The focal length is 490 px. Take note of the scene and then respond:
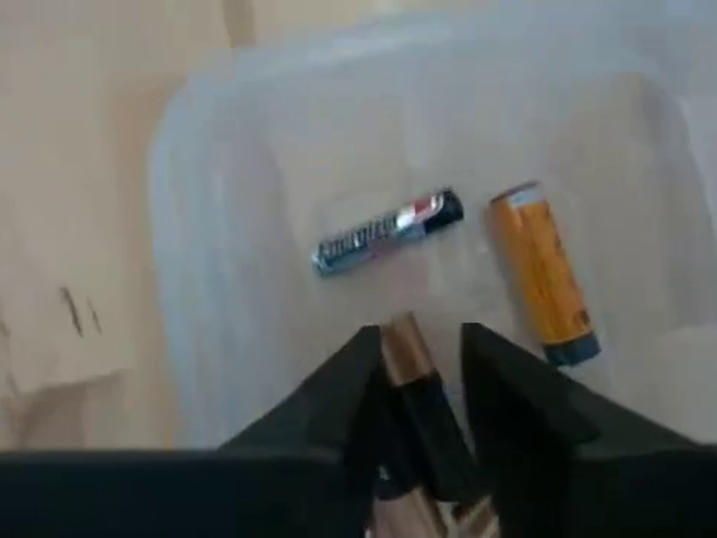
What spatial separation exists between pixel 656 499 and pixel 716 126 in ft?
0.42

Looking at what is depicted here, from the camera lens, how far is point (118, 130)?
13.1 cm

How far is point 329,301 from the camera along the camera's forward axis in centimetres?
13.4

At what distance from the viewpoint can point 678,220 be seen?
13.3cm

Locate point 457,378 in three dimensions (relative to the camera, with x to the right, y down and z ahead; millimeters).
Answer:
(27, 30, 131)

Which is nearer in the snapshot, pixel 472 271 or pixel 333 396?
pixel 333 396

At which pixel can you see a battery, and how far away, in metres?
[418, 392], 0.118 metres

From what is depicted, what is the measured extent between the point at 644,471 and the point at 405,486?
81 millimetres

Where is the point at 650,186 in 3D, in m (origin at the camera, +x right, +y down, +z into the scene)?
(0.082, -0.023, 0.131)

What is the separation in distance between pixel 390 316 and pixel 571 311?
0.05m

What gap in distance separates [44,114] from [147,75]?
0.03 m

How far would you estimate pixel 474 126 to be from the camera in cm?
13.0

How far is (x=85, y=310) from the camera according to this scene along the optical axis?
12.6cm

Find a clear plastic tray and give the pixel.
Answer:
(224, 165)

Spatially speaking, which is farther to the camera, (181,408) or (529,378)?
(181,408)

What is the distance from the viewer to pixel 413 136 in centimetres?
13.0

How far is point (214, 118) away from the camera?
0.432 ft

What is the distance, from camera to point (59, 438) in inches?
4.78
